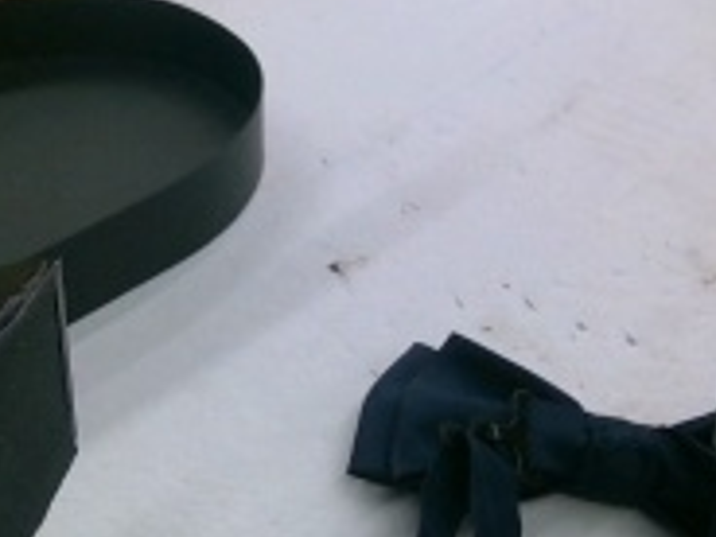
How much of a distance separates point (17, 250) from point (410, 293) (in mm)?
125

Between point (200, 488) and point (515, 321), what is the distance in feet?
0.34

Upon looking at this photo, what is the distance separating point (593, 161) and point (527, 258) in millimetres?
63

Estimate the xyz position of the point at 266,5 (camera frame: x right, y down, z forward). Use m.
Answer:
(-0.044, -0.126, 0.402)

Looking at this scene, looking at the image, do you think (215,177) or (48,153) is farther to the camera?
(48,153)

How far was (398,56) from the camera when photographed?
1.211 ft

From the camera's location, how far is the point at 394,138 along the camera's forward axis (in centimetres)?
32.0

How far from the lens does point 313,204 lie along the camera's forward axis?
11.34 inches

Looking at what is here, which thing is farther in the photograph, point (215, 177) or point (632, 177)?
point (632, 177)

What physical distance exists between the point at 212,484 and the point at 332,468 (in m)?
0.03

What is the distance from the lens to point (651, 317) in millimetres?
254

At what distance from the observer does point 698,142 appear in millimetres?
326

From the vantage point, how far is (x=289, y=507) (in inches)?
7.86

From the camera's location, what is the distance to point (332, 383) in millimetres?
229

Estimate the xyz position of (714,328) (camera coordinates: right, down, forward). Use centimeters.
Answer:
(10.3, 1.8, 25.1)

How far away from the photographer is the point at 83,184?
11.47 inches

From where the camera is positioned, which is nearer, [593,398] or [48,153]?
[593,398]
